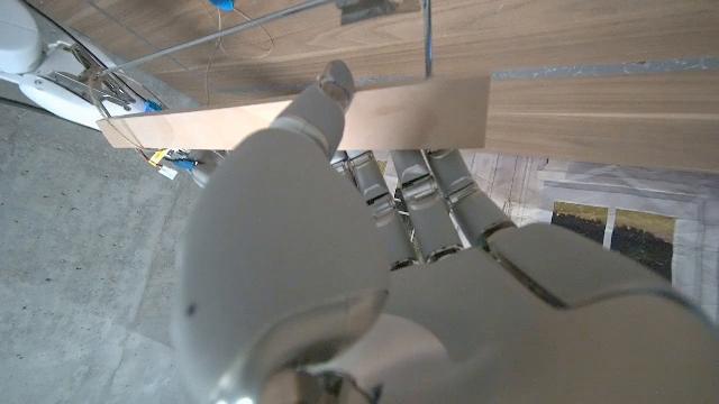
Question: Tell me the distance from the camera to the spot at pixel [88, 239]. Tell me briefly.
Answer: Its depth is about 28.5 inches.

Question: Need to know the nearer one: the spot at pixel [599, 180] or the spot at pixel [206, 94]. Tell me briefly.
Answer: Closer: the spot at pixel [599, 180]

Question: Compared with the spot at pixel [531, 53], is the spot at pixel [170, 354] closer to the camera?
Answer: No

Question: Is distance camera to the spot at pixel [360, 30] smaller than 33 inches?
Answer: Yes

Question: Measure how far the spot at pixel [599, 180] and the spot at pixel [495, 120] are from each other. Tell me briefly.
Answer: They're about 9.5 inches apart.

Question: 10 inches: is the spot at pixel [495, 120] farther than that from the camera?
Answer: Yes

